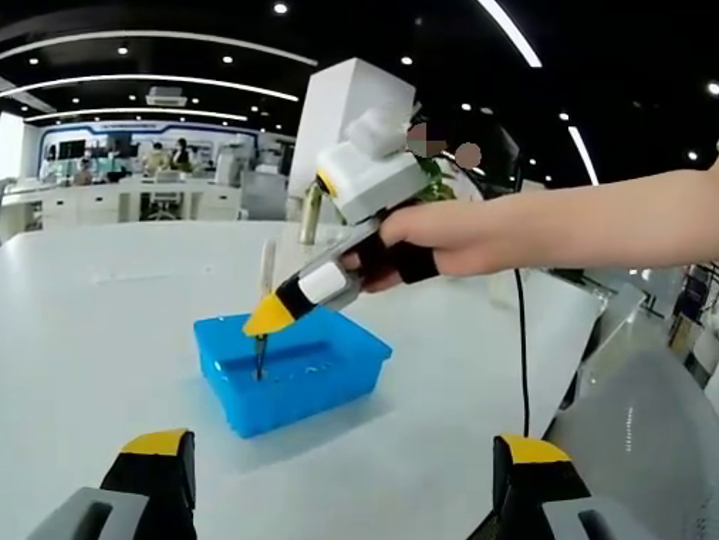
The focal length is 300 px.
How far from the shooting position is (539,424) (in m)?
0.278

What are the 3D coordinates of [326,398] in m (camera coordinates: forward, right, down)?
(0.254, -0.030, 0.117)

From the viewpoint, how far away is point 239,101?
4.271m

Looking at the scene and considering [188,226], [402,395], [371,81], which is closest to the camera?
[402,395]

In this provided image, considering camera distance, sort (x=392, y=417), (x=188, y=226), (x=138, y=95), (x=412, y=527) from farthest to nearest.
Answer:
(x=138, y=95) → (x=188, y=226) → (x=392, y=417) → (x=412, y=527)

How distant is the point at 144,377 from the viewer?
0.768 feet

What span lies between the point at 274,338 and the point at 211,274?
28.7cm

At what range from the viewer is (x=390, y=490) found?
0.605 ft

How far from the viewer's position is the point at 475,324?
54.5cm

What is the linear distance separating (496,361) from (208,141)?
5.490 meters

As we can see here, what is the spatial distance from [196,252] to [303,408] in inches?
22.07

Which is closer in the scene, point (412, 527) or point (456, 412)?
point (412, 527)

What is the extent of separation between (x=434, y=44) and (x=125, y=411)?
3323 millimetres

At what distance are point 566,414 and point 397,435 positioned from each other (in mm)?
239

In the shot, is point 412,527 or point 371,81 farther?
point 371,81

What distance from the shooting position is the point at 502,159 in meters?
1.843

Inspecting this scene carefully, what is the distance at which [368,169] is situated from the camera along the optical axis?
209 millimetres

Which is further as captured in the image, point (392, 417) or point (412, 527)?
point (392, 417)

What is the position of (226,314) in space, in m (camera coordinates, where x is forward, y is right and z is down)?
(0.402, -0.193, 0.063)

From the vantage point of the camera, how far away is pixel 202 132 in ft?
14.234

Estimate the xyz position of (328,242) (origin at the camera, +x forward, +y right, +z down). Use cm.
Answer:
(99.2, -10.1, -9.2)

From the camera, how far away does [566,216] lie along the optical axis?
0.173m

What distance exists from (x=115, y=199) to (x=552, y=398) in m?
2.756
